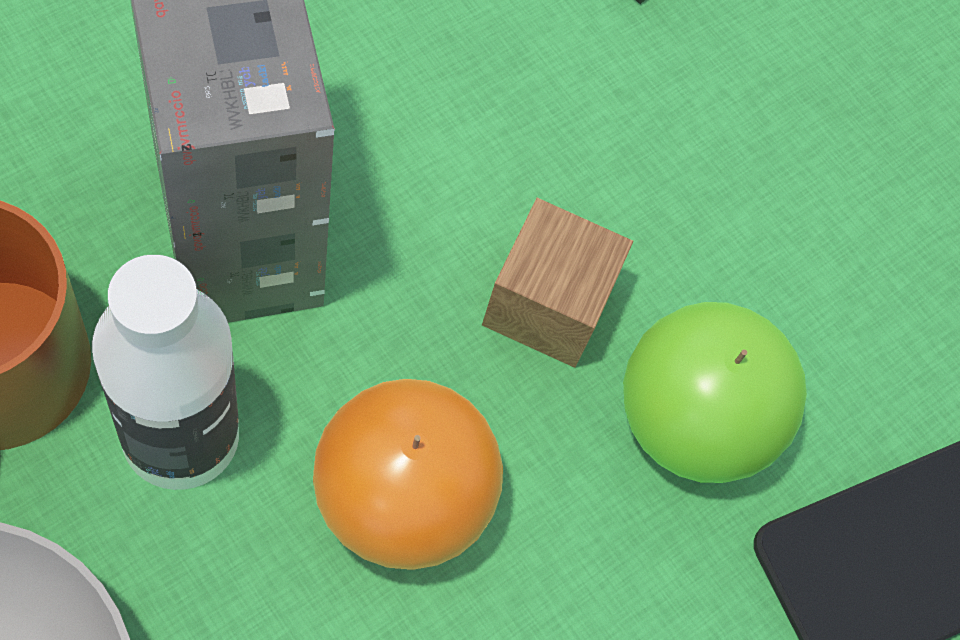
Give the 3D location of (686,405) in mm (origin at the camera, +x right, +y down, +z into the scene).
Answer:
(86, 35, 603)

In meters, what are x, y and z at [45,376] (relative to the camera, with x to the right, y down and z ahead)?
(-0.175, 0.023, 0.585)

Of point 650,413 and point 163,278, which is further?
point 650,413

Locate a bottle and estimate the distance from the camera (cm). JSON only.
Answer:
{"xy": [167, 374], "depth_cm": 52.3}

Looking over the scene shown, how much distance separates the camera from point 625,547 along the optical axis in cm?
64.2

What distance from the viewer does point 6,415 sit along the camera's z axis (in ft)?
1.94

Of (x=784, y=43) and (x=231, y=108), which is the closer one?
(x=231, y=108)

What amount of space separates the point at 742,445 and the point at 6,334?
0.32 m

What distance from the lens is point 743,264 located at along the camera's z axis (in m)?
0.71

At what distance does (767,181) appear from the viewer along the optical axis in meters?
0.73

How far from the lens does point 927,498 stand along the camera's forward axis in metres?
0.66

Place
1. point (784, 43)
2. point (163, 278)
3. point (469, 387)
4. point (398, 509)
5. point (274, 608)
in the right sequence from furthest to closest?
1. point (784, 43)
2. point (469, 387)
3. point (274, 608)
4. point (398, 509)
5. point (163, 278)

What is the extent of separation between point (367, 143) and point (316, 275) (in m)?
0.10

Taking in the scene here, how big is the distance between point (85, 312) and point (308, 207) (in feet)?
0.46

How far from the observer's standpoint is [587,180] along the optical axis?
714 mm

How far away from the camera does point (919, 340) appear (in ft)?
2.30

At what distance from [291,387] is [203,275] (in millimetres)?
72

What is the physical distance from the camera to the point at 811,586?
637 mm
